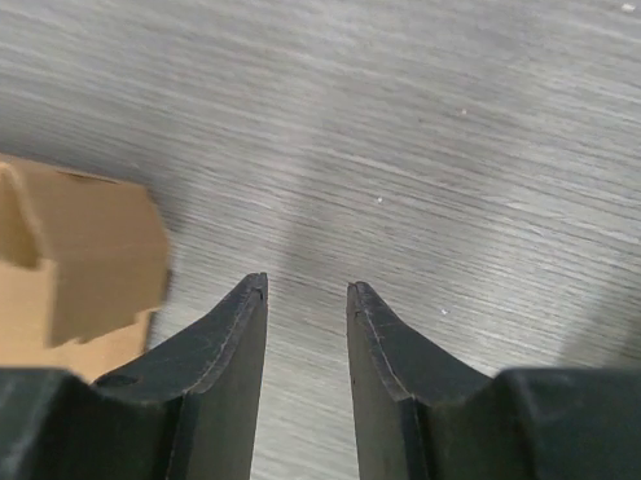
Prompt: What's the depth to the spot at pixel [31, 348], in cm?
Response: 22 centimeters

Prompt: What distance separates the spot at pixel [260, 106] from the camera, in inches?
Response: 8 inches

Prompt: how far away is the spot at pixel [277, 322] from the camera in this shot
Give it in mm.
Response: 216 millimeters

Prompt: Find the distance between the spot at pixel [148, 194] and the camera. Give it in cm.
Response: 21 centimeters

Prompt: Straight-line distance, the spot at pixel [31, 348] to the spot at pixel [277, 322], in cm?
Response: 11 centimeters

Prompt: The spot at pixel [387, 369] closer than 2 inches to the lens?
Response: No

